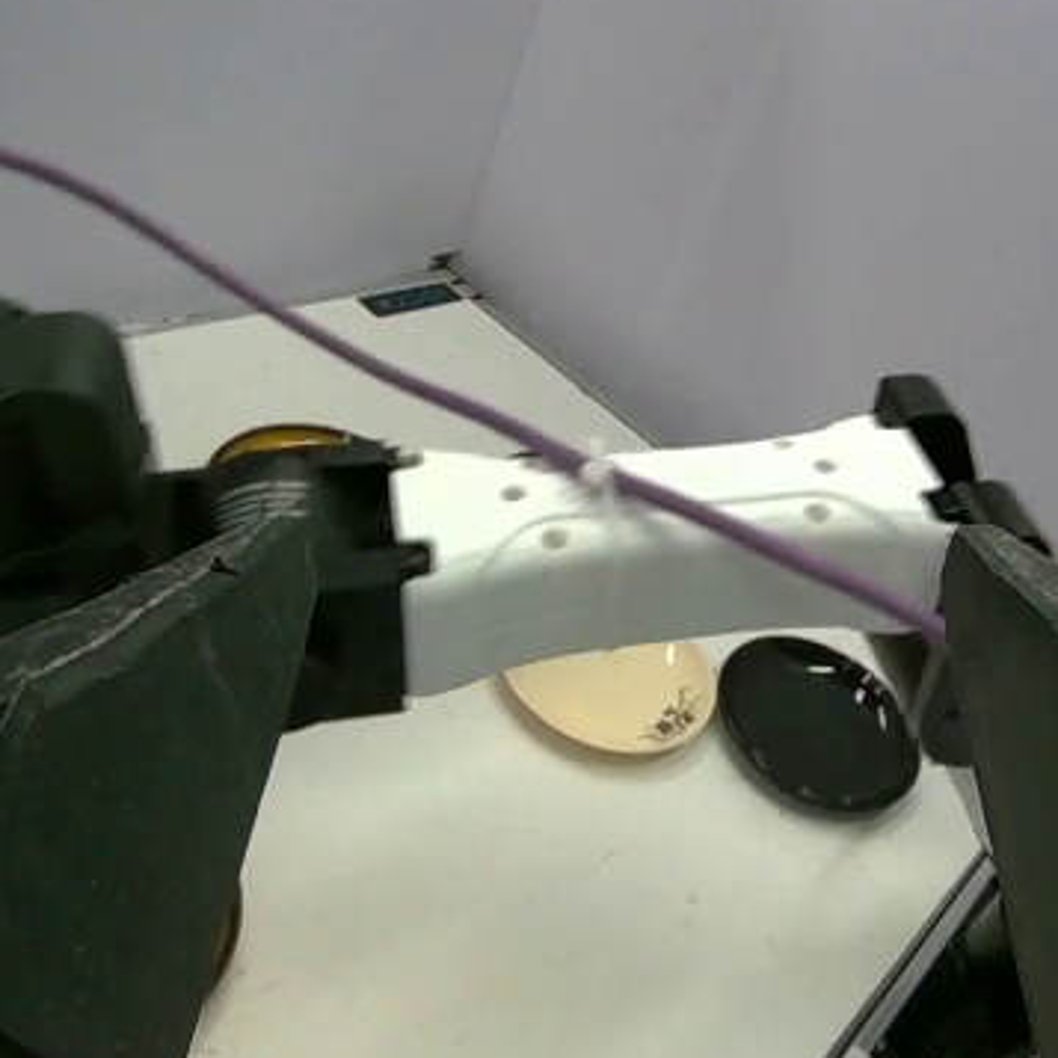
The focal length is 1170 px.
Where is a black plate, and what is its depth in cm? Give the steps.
Position in the image: (813, 718)
Edge pixels: (721, 678), (914, 775)
Span in pixels = sqrt((914 - 721)**2 + (775 - 678)**2) = 216 px
Physical span ~ 14.9 cm
Depth = focal length * physical span / span in pixels = 1170 * 14.9 / 216 = 80.7 cm
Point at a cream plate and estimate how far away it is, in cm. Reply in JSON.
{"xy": [629, 700], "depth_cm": 77.3}
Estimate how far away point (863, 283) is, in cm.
94.3
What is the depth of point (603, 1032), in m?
0.58
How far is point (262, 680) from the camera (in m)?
0.14
